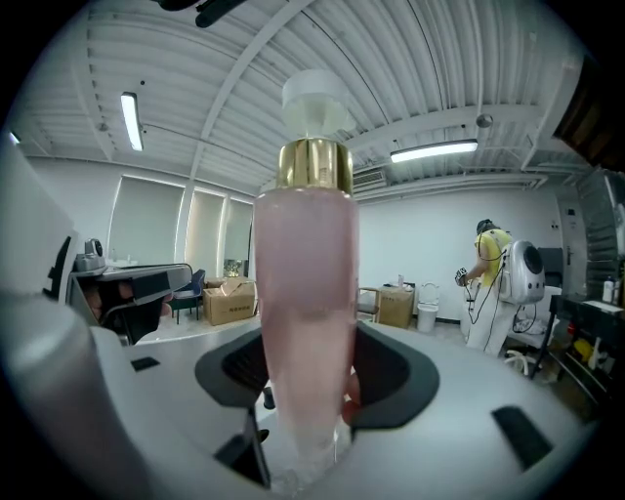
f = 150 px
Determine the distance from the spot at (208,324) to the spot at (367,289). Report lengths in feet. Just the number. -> 9
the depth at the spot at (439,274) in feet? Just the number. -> 8
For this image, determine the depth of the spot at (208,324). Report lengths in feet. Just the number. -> 6
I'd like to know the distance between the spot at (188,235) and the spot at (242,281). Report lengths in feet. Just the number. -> 7
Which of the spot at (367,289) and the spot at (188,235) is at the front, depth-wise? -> spot at (367,289)
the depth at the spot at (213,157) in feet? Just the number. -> 7
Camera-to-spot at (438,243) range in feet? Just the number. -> 8
